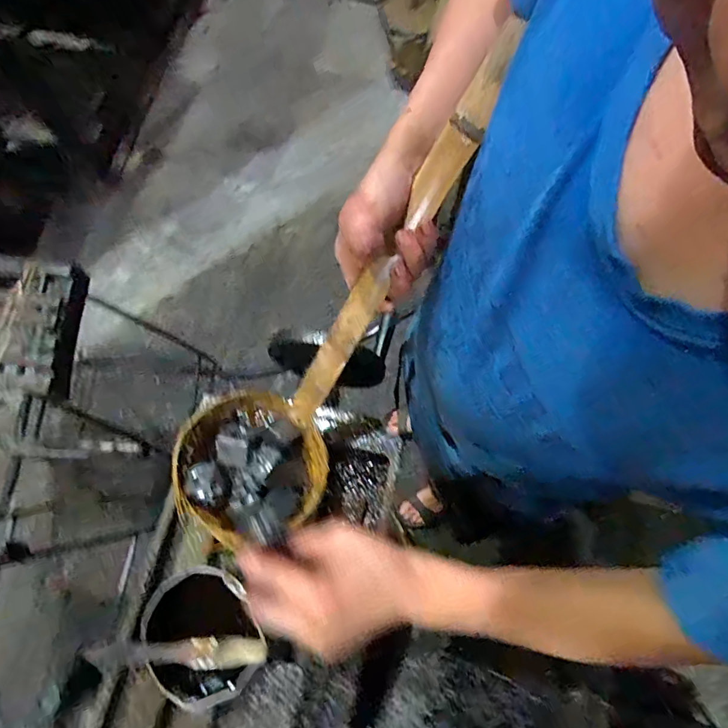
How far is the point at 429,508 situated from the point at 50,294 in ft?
2.544

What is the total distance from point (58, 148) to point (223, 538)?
186.2 cm

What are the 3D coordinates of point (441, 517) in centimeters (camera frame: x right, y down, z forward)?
(8.5, 17.0, 49.7)

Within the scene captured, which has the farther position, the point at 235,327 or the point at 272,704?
the point at 235,327

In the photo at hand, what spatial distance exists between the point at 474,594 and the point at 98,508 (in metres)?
1.298

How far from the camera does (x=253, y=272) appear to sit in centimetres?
161.4

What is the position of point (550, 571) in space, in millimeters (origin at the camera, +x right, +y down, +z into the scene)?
(139, 155, 332)

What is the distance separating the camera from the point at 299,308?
159.8 cm

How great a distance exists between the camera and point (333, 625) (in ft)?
0.974

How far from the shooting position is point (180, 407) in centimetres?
146.9

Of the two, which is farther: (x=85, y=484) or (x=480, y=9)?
(x=85, y=484)

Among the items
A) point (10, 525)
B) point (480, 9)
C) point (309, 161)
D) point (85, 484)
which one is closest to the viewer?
point (480, 9)

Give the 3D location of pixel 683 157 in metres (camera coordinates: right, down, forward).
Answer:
(0.125, -0.081, 0.179)

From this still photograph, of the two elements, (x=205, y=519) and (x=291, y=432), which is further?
(x=291, y=432)

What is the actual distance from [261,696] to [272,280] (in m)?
1.362

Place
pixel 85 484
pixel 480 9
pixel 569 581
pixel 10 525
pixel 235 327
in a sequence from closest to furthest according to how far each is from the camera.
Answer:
1. pixel 569 581
2. pixel 480 9
3. pixel 10 525
4. pixel 85 484
5. pixel 235 327

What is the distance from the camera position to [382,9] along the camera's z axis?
1.602m

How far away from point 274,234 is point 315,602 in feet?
5.024

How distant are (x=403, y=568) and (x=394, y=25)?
1899 mm

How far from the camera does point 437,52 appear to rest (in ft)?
1.261

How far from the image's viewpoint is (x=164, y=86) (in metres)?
1.963

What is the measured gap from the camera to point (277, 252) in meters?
1.648

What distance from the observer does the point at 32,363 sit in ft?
2.526
